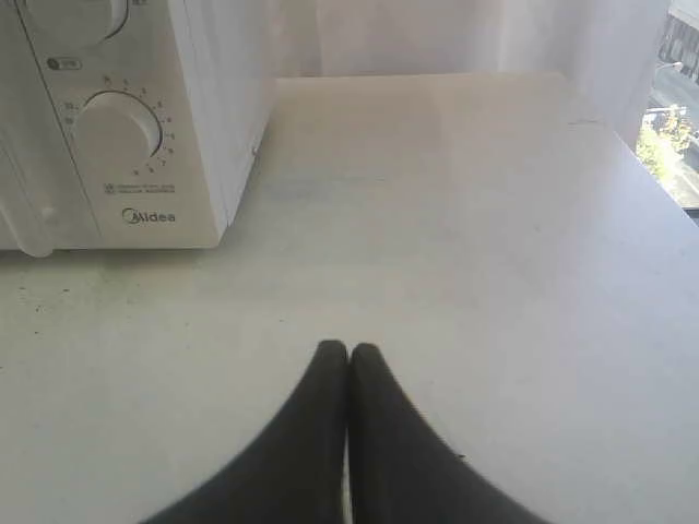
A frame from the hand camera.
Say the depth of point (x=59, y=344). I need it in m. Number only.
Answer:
0.348
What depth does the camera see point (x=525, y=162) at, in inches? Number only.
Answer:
20.5
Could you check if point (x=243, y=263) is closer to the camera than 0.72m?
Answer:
yes
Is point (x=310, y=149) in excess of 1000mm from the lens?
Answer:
no
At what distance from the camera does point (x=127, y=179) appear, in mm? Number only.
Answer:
353
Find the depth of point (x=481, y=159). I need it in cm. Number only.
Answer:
52.7
